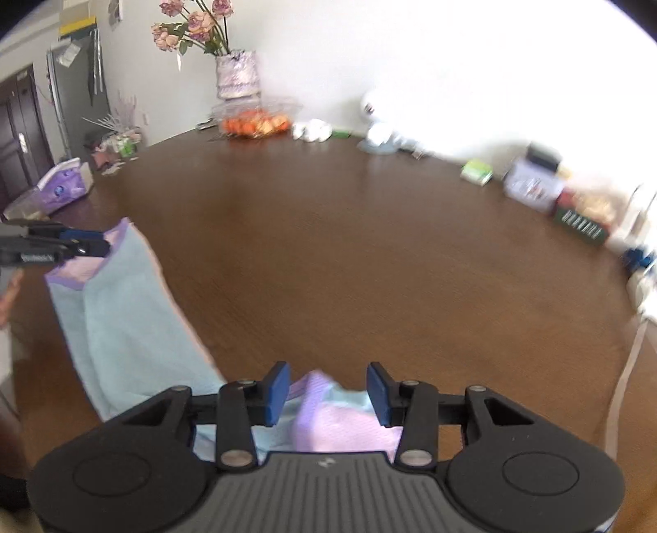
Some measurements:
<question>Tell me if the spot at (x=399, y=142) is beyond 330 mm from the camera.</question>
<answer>yes</answer>
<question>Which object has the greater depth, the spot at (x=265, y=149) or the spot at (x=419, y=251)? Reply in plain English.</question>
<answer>Between the spot at (x=265, y=149) and the spot at (x=419, y=251), the more distant from the lens is the spot at (x=265, y=149).</answer>
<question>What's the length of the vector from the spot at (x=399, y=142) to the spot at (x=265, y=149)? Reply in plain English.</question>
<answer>The spot at (x=399, y=142) and the spot at (x=265, y=149) sit about 289 mm from each other.</answer>
